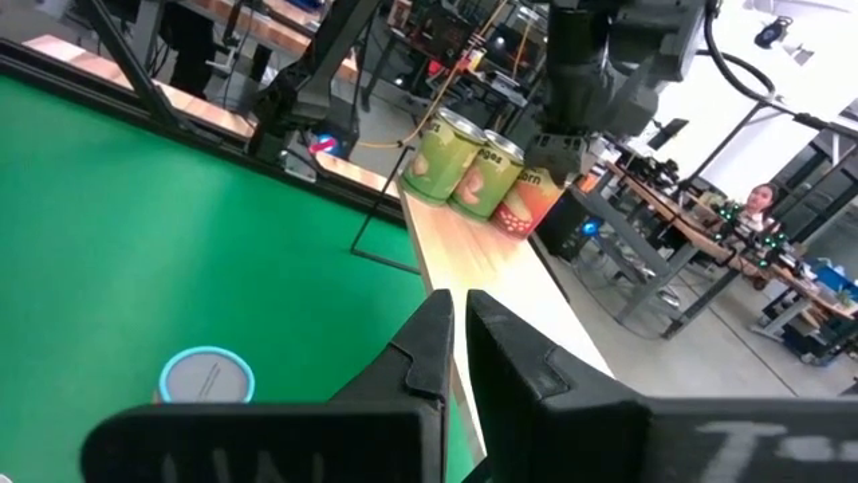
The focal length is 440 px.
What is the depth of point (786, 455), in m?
0.037
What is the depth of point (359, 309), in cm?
54.7
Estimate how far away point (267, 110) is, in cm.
64.4
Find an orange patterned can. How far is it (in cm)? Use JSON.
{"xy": [534, 193], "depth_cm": 54.5}
